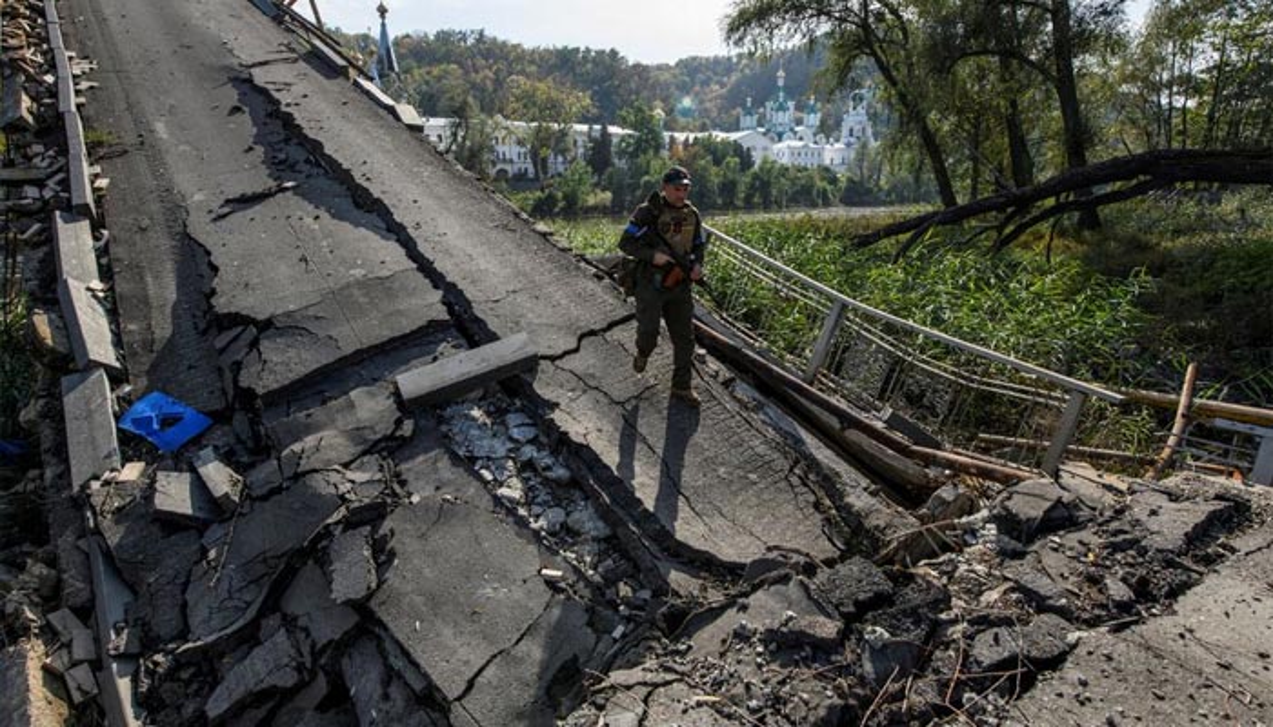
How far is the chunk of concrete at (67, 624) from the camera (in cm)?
415.2
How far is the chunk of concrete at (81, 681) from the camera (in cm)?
392.6
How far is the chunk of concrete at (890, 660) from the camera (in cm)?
307.2
